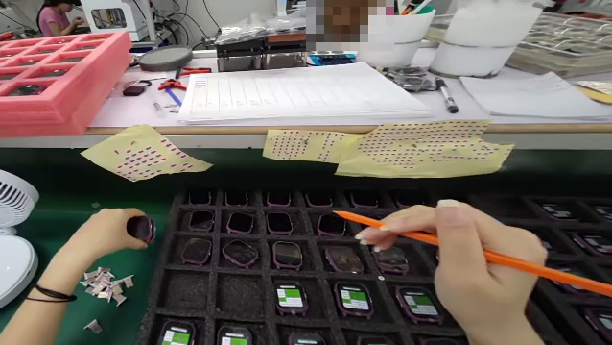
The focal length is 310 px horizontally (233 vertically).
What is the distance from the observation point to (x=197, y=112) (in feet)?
1.234

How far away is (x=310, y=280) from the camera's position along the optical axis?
0.431m

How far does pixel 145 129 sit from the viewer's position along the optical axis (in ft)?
1.151

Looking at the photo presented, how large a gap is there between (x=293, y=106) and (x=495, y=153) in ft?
0.801

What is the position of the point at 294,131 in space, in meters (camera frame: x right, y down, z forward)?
(-0.014, -0.066, 0.390)

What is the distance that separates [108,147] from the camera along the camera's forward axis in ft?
1.212

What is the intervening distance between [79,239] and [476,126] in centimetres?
47.6

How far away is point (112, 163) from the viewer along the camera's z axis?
0.396 m

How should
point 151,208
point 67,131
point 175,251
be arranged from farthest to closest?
point 151,208, point 175,251, point 67,131

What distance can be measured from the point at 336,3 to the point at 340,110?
0.646 metres

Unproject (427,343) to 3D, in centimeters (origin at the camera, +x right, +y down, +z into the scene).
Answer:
(11.5, 23.5, 39.7)

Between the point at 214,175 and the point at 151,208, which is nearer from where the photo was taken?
the point at 214,175

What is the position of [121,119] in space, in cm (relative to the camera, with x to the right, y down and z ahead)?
(-24.4, -9.6, 36.1)

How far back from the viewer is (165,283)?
0.389m

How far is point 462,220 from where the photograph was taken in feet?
0.672

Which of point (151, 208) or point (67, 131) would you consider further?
point (151, 208)

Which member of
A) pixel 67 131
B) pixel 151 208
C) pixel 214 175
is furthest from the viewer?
pixel 151 208

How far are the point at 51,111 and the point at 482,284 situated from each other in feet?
1.300

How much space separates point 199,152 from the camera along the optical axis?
0.685m

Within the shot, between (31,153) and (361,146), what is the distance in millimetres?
1183

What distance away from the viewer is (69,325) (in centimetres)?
33.7

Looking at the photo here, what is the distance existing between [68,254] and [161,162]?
0.641ft
